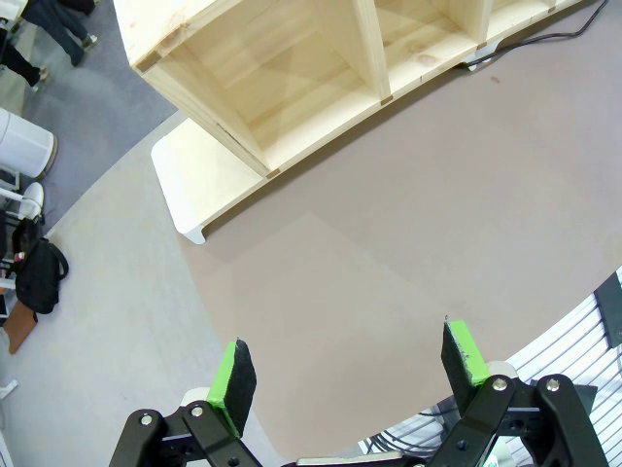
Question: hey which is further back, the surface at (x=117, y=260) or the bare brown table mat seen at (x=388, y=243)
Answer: the surface at (x=117, y=260)

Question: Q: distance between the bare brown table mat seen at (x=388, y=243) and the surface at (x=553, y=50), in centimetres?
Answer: roughly 47.8 centimetres

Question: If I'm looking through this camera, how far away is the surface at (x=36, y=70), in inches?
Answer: roughly 88.2 inches

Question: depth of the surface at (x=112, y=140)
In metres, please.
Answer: roughly 1.839 metres

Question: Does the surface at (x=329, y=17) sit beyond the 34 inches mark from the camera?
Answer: no

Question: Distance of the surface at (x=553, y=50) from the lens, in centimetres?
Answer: roughly 46.0 centimetres

